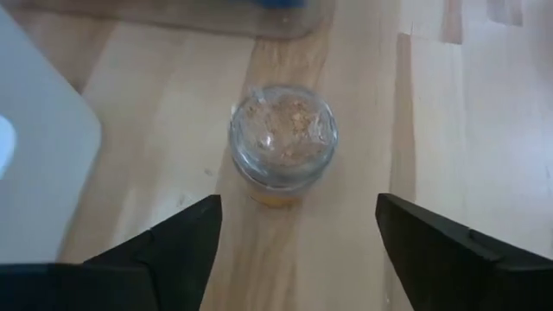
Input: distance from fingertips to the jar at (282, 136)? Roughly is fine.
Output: 3 cm.
